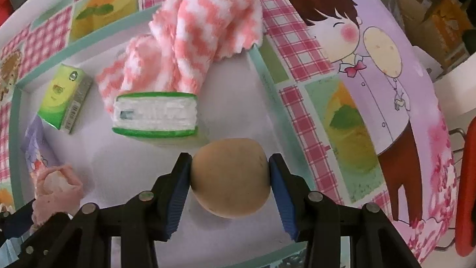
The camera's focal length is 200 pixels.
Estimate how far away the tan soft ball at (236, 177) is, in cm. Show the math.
Physical span ≈ 4.5 cm
Endpoints: (190, 181), (269, 175)
Span in the image = √((269 - 190)² + (181 - 175)²) = 79 px
Depth = focal length × physical span / span in the image = 200 × 4.5 / 79 = 11.4 cm
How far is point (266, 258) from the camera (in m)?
0.106
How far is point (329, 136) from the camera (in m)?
0.153
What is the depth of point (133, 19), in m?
0.171
